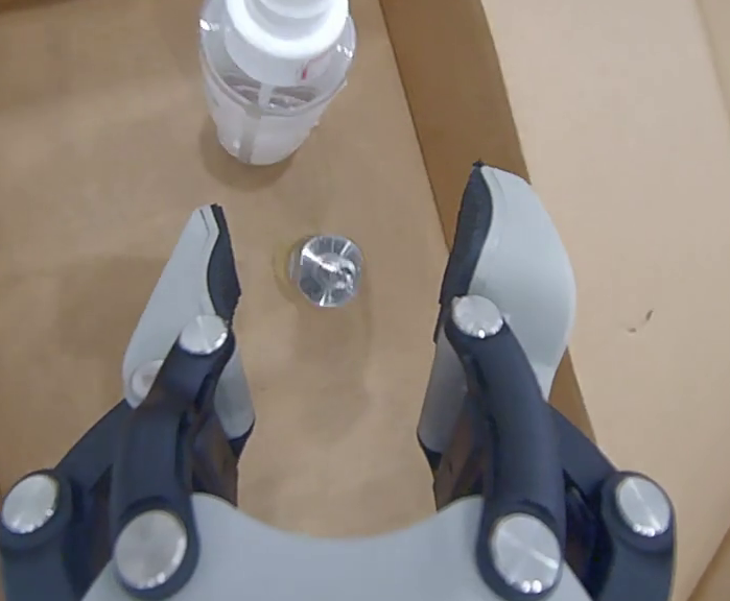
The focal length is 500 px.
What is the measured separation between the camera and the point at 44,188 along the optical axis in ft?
0.625

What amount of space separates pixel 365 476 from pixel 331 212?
0.120 meters

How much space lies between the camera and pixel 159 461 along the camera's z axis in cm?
7.2

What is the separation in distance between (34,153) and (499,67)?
18.1cm

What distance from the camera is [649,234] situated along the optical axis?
0.216 metres

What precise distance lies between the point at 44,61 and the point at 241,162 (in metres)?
0.087

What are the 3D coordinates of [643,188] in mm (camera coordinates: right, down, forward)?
(124, -49, 216)

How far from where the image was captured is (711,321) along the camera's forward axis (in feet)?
0.822

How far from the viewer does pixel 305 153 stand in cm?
21.4

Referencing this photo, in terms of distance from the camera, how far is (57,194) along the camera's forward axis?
19.2 cm

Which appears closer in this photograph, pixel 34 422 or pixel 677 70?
pixel 34 422

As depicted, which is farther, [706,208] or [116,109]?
[706,208]

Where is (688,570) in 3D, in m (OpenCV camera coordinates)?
(0.138, 0.115, 0.227)

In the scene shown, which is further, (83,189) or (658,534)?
(83,189)

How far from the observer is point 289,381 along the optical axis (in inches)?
8.91

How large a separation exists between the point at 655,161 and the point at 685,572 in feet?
0.587

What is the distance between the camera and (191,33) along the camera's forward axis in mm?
195
